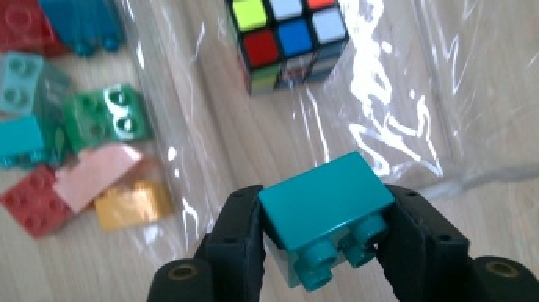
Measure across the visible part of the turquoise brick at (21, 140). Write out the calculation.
True size ≈ 2.7 cm
Endpoints: (20, 118), (23, 166)
Size in the image = √((23 − 20)² + (166 − 118)²) = 48 px
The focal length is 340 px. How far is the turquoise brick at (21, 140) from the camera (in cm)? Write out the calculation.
Depth = focal length × true size / size in the image = 340 × 2.7 / 48 = 19.1 cm
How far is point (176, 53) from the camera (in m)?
0.219
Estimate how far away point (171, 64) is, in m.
0.219
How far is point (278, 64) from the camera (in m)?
0.173
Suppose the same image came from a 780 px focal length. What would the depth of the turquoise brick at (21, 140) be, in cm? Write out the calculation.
Depth = focal length × true size / size in the image = 780 × 2.7 / 48 = 43.9 cm
